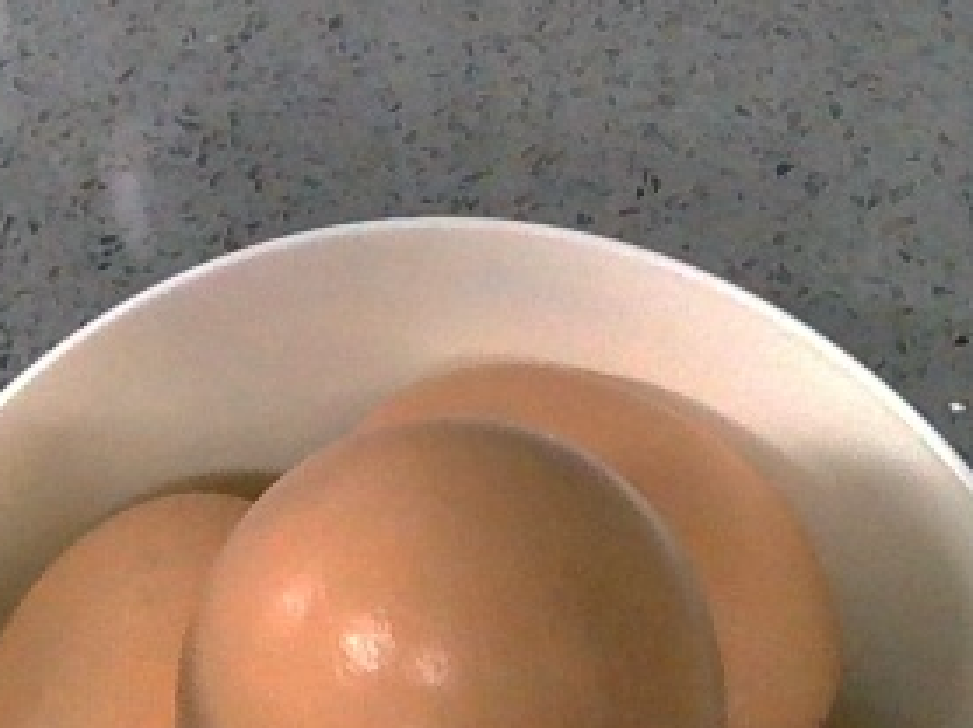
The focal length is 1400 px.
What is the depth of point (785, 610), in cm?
13.5
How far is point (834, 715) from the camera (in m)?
0.144
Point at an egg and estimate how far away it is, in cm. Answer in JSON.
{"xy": [453, 673], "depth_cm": 8.9}
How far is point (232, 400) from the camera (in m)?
0.150
